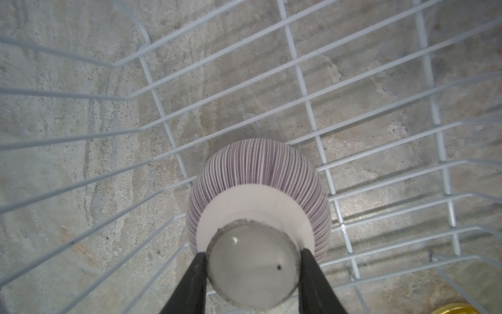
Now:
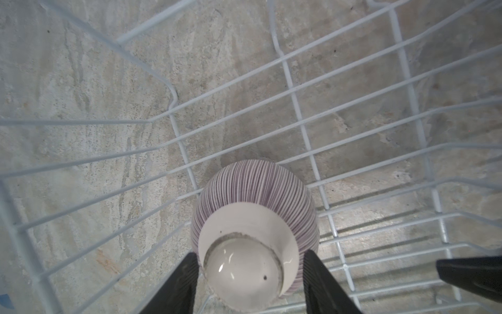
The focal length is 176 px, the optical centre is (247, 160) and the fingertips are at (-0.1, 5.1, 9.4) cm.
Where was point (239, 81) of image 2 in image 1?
[219, 17]
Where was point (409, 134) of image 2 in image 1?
[407, 83]
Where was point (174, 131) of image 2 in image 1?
[147, 80]
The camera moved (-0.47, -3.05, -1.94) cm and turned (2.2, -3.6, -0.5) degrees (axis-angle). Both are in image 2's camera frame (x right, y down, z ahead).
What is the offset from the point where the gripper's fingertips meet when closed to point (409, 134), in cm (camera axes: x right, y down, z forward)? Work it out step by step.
In image 1: (407, 83)
Lens distortion: small
Corrected for the turn = (407, 83) rotated by (-2.2, 3.6, 0.5) degrees = (426, 88)
Shift in y = 88 − 134 = -46 px
Pixels from centre = 88 − 160 = -72 px
Depth = (focal length × move down − pixels from centre × move ahead) / shift = (176 × (-3.05) − (-72) × (-1.94)) / (-46) = (-536.8 − 139.68) / (-46) = -676.48 / (-46) = 14.7 cm
Right of the camera = (x − centre x) × depth / focal length = (409 − 247) × 14.7 / 176 = 13.5 cm
Down from the camera = (y − centre y) × depth / focal length = (134 − 160) × 14.7 / 176 = -2.2 cm
From the fingertips = (right, down, depth) − fingertips = (13.5, -2.2, 14.7) − (-0.1, 5.1, 9.4) = (13.6, -7.3, 5.3) cm
Between the fingers? no
